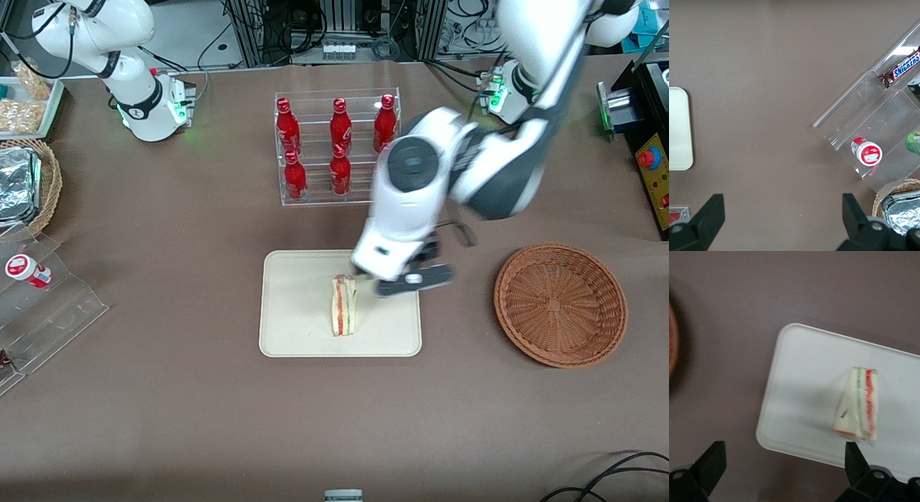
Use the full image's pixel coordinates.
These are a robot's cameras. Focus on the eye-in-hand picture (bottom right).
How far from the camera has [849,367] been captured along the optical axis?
403mm

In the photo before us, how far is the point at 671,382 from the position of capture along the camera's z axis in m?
0.428

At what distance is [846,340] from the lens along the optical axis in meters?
0.397

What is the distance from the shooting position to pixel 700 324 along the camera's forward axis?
1.345 ft

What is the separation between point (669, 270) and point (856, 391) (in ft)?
1.387

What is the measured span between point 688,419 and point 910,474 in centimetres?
49.2

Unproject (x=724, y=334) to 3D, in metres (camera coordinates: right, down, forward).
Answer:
(-0.140, -0.084, 0.410)

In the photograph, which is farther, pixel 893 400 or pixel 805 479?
pixel 805 479

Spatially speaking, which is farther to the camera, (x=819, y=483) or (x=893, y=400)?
(x=819, y=483)

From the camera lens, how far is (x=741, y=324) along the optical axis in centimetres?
40.7

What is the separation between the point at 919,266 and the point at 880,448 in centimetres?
36.8

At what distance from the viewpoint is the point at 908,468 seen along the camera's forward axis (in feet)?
1.384

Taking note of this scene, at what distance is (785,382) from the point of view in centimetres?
41.5

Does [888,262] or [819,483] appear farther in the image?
[819,483]

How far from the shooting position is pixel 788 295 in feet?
1.294

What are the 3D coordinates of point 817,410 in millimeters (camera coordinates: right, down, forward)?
(47, 71, 418)

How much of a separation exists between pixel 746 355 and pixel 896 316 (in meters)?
0.306
